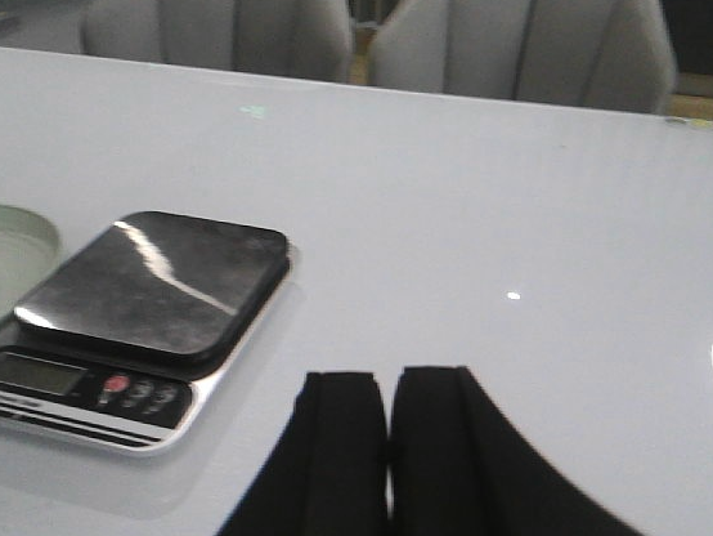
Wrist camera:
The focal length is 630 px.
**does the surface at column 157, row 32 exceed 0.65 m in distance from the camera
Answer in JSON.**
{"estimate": true}

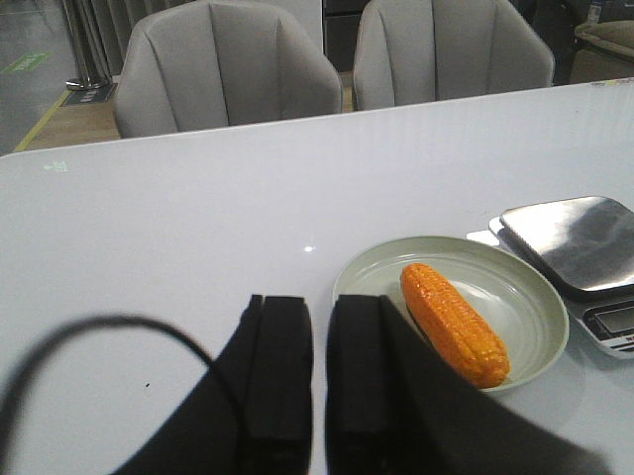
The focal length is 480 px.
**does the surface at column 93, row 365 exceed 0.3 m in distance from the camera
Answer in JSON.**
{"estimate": true}

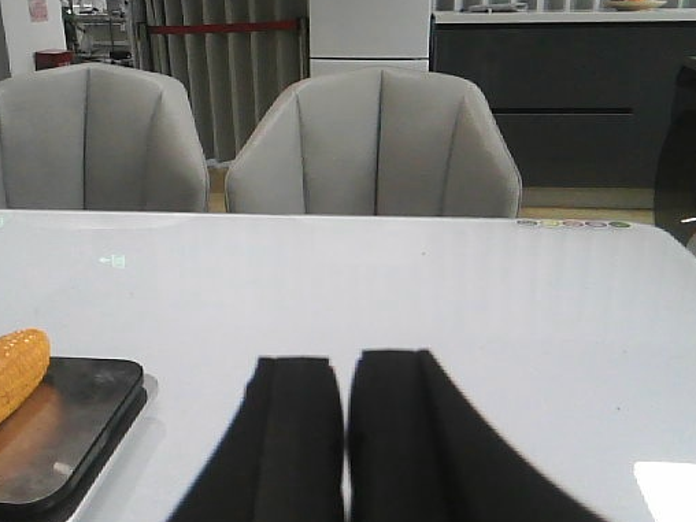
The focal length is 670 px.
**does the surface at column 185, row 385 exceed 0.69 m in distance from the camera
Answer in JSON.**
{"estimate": false}

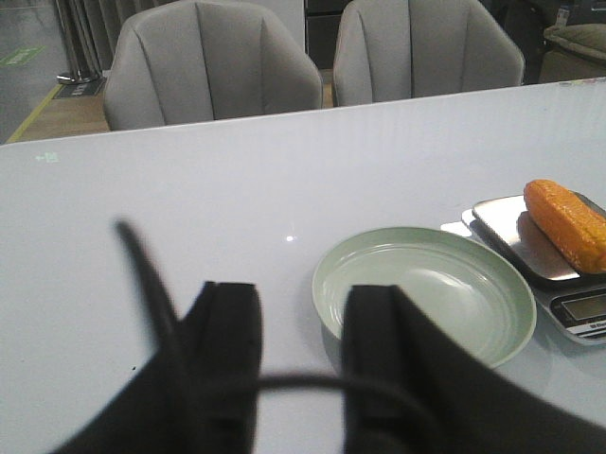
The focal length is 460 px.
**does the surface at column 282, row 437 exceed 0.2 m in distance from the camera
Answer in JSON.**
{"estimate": true}

